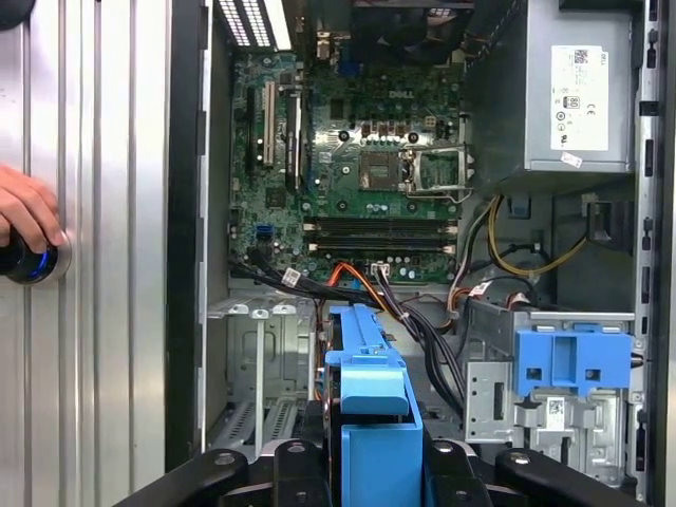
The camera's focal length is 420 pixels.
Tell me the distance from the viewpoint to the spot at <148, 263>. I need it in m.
0.469 m or so.

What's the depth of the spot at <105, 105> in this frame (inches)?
Depth: 18.4 in.

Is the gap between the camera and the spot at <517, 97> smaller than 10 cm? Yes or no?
No.

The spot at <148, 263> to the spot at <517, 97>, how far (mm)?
They're about 402 mm apart.

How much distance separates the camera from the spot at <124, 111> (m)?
Somewhere near 0.468 m.

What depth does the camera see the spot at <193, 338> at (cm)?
That's 29.5 cm.

